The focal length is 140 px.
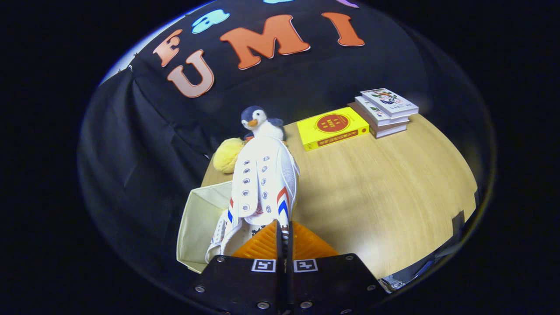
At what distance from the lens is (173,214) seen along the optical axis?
69.0 centimetres

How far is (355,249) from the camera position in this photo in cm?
23.9

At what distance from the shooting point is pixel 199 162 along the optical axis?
3.171ft

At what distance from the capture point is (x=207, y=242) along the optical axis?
31.8cm

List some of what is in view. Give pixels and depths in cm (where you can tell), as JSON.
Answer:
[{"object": "toy penguin", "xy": [259, 122], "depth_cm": 50.9}, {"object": "yellow book", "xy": [332, 127], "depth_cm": 51.2}, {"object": "storage box", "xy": [197, 223], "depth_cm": 32.1}, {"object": "black cloth wall", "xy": [144, 144]}, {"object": "white shoe", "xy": [262, 179], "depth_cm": 16.0}, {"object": "wooden table", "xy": [385, 201], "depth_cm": 29.3}]

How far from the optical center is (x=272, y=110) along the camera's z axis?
73.1 cm

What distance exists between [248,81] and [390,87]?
0.785 metres

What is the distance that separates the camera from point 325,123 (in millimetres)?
551

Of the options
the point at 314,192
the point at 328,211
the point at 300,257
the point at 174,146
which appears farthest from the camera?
the point at 174,146

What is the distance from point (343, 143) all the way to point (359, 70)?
0.479 m

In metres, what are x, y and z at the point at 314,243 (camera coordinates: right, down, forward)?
(0.024, 0.073, 0.097)

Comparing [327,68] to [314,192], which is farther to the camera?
[327,68]

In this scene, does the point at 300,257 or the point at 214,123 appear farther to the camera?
the point at 214,123

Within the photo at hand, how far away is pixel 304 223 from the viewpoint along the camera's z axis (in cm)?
33.4

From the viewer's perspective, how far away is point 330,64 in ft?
1.641

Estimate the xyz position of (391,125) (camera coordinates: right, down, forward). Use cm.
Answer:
(39.8, -16.2, 40.8)

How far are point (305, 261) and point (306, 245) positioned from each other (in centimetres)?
2.9

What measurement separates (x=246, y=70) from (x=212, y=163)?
22.95 inches
